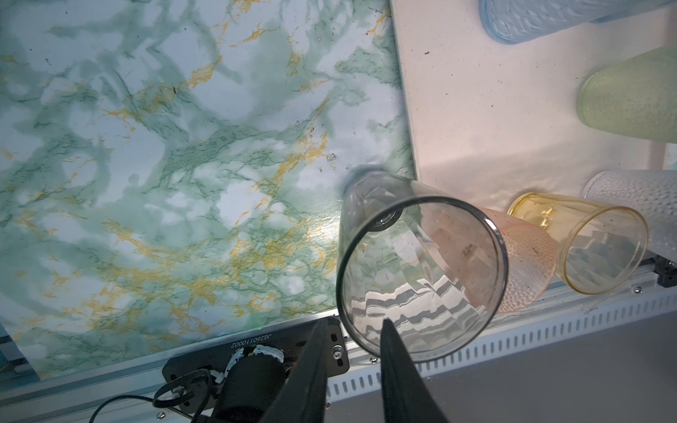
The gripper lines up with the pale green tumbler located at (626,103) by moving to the right.
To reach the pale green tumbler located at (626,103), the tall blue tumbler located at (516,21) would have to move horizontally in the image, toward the right.
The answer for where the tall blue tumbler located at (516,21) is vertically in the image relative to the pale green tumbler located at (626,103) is up.
